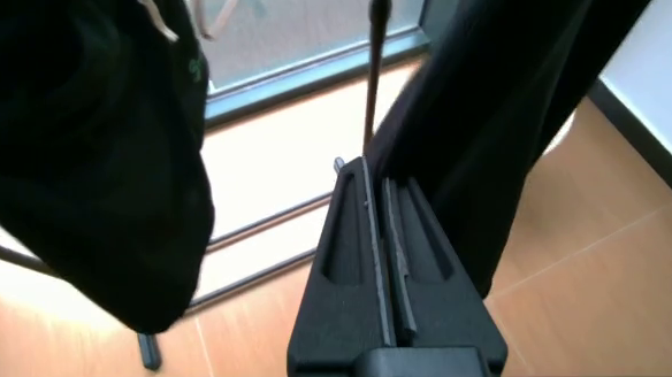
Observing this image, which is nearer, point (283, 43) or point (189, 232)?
point (189, 232)

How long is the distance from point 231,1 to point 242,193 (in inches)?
22.34

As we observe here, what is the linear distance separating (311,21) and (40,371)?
4.295ft

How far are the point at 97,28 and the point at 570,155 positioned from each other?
1.451m

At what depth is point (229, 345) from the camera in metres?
1.070

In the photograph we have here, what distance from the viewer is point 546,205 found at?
1252 mm

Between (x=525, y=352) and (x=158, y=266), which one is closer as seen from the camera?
(x=158, y=266)

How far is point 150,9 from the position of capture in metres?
0.455

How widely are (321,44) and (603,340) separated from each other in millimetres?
1293

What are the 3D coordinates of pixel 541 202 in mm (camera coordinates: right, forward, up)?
(696, 1254, -48)

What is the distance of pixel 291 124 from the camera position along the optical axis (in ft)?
4.385

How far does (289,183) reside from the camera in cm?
124.8

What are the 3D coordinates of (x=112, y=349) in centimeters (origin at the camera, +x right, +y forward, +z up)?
(-64.3, 109.2, -46.6)

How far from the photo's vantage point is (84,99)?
0.312 metres

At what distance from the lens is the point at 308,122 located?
1345 millimetres

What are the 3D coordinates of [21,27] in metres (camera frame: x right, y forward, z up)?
(-0.216, 0.261, 0.111)

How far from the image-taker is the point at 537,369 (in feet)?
3.378

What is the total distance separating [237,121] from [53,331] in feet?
2.787

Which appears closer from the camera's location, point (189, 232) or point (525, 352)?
point (189, 232)

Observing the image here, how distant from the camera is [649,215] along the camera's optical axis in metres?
1.243

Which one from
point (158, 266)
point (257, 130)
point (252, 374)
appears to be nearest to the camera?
point (158, 266)

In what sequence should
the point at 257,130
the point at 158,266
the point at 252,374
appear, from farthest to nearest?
1. the point at 257,130
2. the point at 252,374
3. the point at 158,266

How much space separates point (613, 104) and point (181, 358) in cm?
167.0
